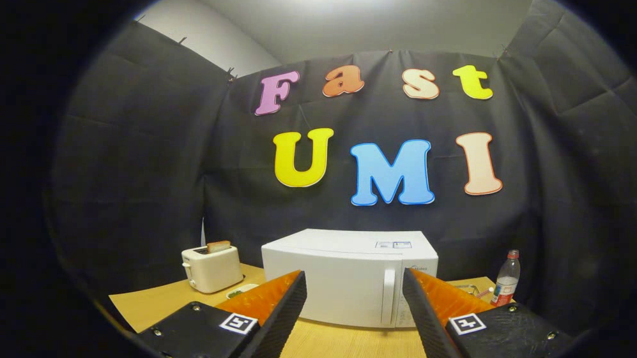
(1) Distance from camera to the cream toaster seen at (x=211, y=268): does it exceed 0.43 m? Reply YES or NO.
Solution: YES.
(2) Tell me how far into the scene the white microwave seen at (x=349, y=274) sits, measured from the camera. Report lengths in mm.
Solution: Approximately 374 mm.
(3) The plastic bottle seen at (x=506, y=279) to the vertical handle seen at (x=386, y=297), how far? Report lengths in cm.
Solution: Approximately 30.0 cm.
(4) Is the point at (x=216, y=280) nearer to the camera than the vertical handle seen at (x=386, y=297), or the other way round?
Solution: The vertical handle seen at (x=386, y=297).
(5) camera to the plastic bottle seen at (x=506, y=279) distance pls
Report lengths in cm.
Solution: Approximately 27.5 cm.
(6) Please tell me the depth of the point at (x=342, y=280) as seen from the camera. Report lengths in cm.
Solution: Approximately 37.8 cm.
